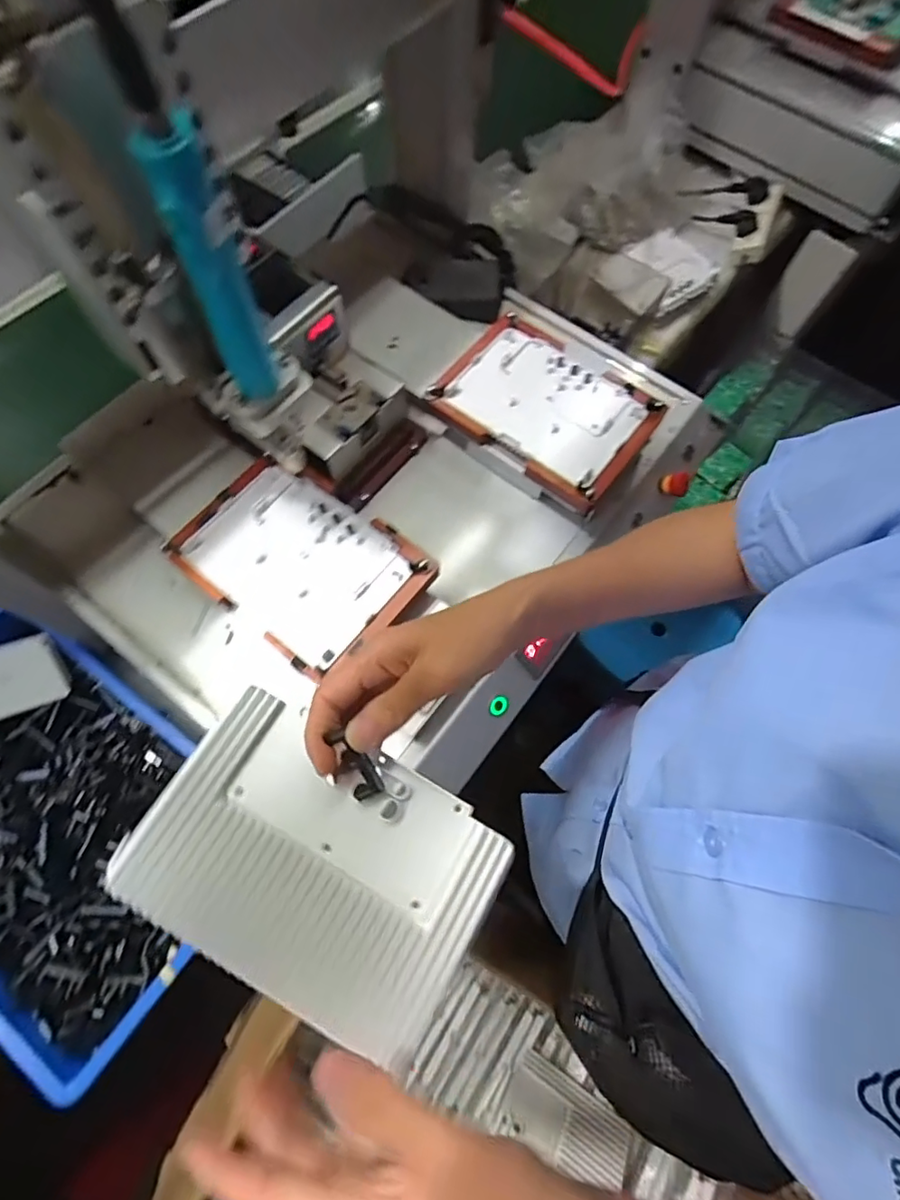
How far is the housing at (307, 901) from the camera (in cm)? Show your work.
Endpoints: (172, 777), (461, 961)
Physical span: about 19.1 cm
Apparent span = sqrt((461 - 172)^2 + (961 - 777)^2) = 343 px
Focal length: about 560 px
Distance from the camera = focal length * physical span / apparent span = 560 * 19.1 / 343 = 31.2 cm
